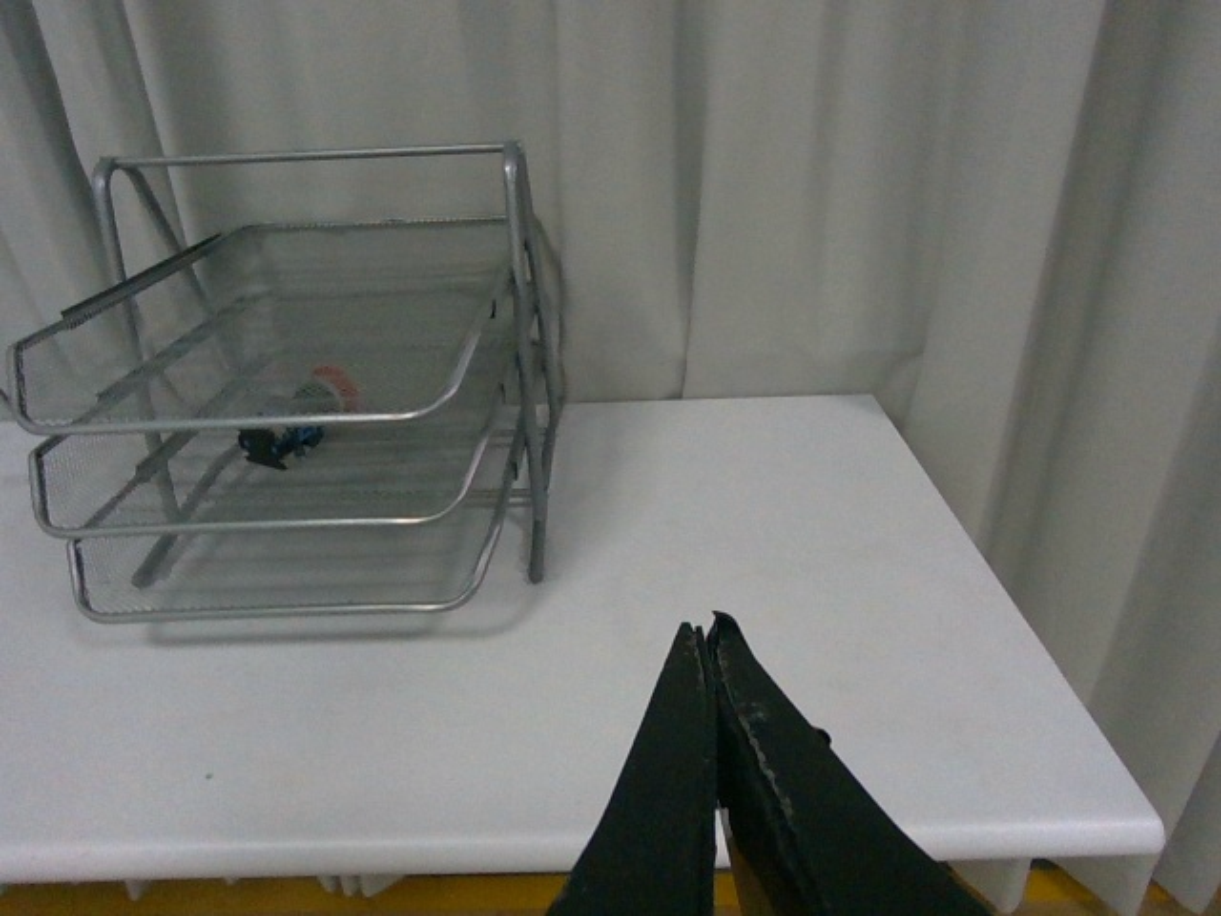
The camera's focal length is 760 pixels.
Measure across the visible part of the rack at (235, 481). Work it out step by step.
Real size ≈ 41.2 cm
Edge pixels: (13, 396), (560, 373)
Apparent size = √((560 - 13)² + (396 - 373)²) = 547 px
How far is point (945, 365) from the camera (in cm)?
70.1
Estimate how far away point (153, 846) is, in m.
0.366
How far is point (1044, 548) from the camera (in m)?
0.724
